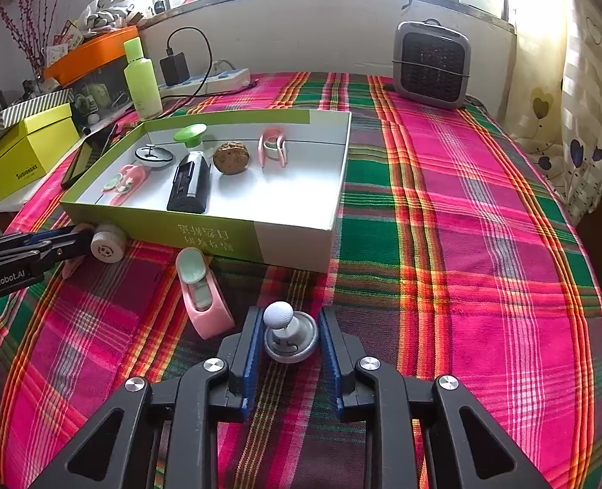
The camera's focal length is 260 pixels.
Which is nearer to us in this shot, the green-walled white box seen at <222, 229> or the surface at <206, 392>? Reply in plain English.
The surface at <206, 392>, it seems.
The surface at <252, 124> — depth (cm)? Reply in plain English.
Estimated at 23.5cm.
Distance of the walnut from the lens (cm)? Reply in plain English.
Roughly 19.7cm from the viewpoint.
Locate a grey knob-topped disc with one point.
<288, 336>
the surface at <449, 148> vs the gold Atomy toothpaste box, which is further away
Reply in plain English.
The camera can't see the gold Atomy toothpaste box from here.
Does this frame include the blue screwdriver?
no
